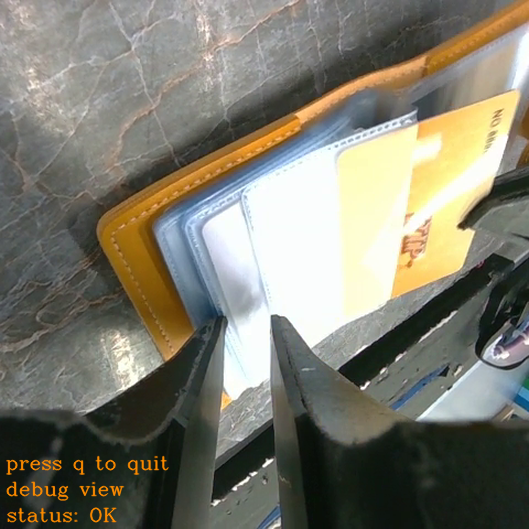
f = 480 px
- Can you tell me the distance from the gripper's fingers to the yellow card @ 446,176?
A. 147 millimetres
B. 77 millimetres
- B
